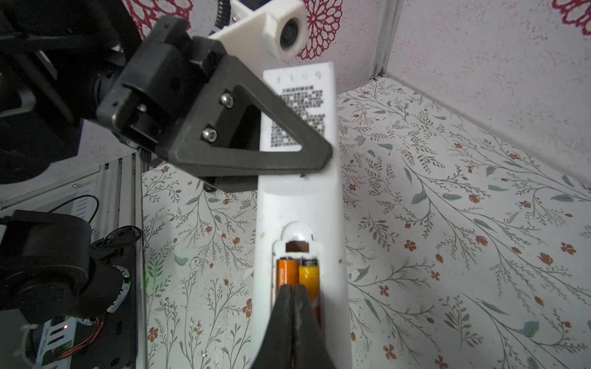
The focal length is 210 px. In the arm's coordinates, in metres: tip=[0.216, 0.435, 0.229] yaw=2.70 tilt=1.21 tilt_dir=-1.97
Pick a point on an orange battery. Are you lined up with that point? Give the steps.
Orange battery: pixel (288, 265)
Where the gripper would land if it went straight down: (310, 347)
Offset right in the image ~ -0.001 m
Offset up in the image ~ 0.012 m
Image right, in the arm's axes = (cos(yaw), sin(yaw)) = (cos(2.70), sin(2.70)) = (-0.904, 0.427)
Image up, in the arm's axes = (-sin(yaw), cos(yaw)) = (-0.427, -0.904)
Move = offset right * image right + offset up * image up = -0.001 * (-0.904, 0.427) + 0.012 * (-0.427, -0.904) = (-0.004, -0.011) m
Target = tip + move = (0.216, 0.435) + (-0.004, -0.011) = (0.212, 0.424) m
Length of the move = sqrt((-0.004)**2 + (-0.011)**2) = 0.012 m
Lined up (within 0.02 m)? 0.012 < 0.02, so yes
